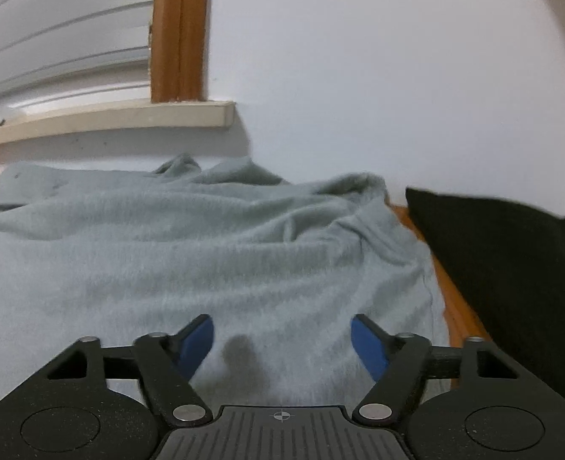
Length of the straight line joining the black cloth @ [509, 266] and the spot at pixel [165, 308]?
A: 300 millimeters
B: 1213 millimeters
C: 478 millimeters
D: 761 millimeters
A: 300 millimeters
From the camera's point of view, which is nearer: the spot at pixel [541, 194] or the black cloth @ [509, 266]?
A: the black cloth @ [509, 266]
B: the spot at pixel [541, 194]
A: the black cloth @ [509, 266]
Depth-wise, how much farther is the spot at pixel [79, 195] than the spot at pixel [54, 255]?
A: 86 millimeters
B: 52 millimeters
B: 52 millimeters
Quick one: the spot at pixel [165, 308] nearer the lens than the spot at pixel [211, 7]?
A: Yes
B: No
A: Yes
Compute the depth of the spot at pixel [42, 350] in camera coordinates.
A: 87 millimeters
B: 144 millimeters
B: 144 millimeters
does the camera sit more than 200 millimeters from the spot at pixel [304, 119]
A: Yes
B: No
A: Yes
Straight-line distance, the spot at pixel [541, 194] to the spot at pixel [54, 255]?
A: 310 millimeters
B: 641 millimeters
B: 641 millimeters
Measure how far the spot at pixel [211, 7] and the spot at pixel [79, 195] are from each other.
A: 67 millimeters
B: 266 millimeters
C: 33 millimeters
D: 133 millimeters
B: 266 millimeters
